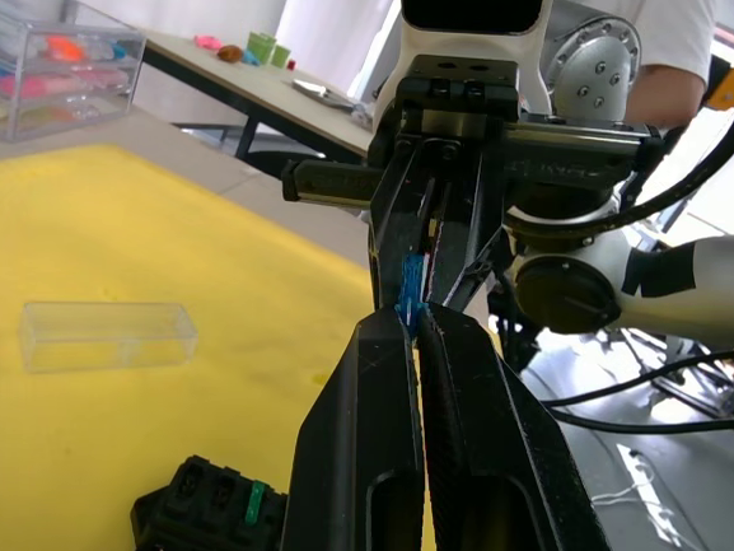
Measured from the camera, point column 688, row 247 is 30.7 centimeters away.
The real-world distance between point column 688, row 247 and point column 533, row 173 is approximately 21.4 centimeters.
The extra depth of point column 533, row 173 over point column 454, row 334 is 7.3 centimeters.
